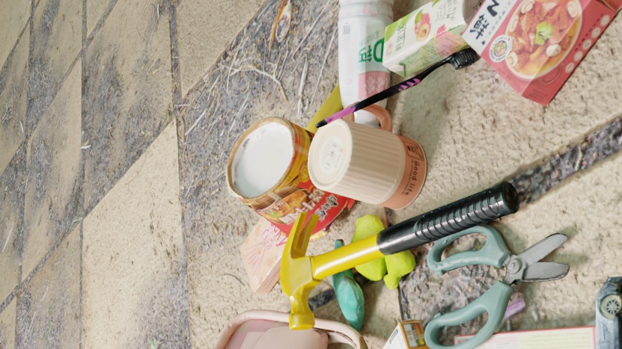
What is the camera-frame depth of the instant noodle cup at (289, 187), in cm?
83.6
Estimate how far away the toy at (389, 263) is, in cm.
77.4
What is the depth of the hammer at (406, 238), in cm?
71.8
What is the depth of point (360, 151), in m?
0.715
